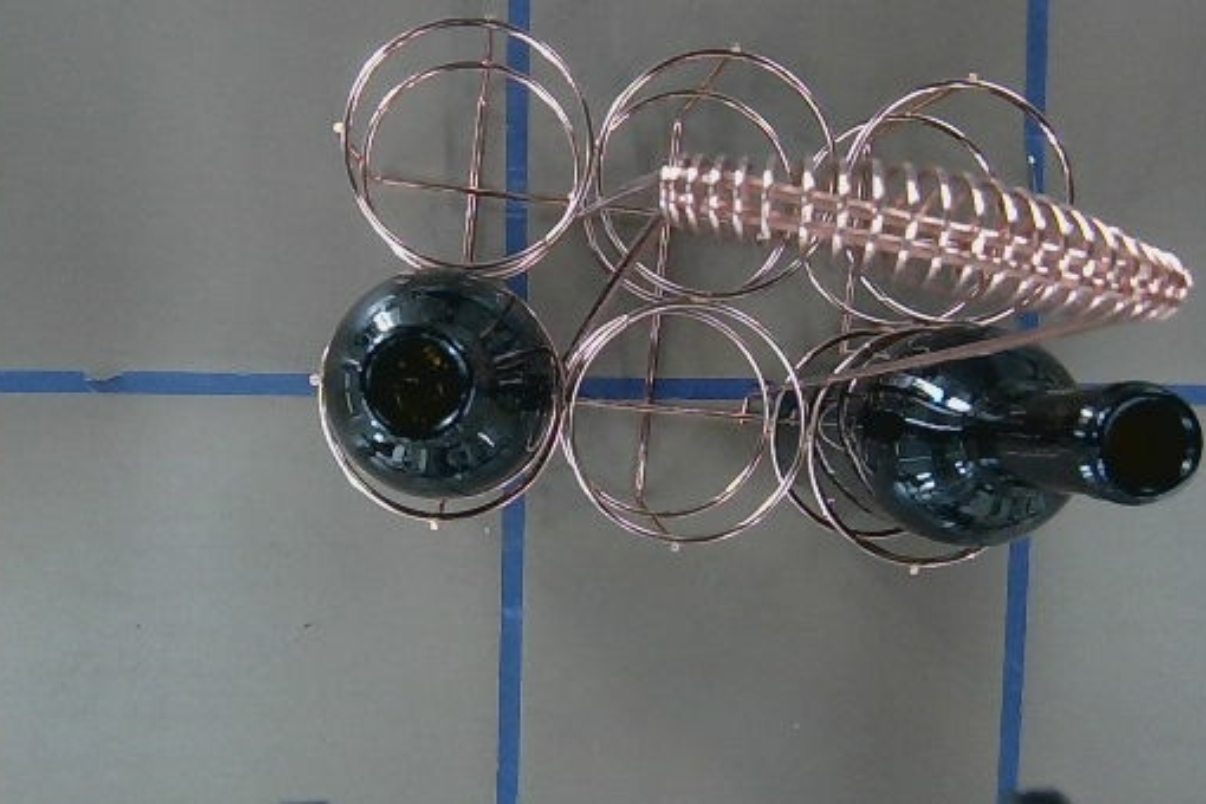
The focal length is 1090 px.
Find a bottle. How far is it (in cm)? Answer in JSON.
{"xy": [443, 370], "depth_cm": 24.0}
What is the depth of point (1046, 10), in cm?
50.3
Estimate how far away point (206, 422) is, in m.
0.489
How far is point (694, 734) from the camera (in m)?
0.514
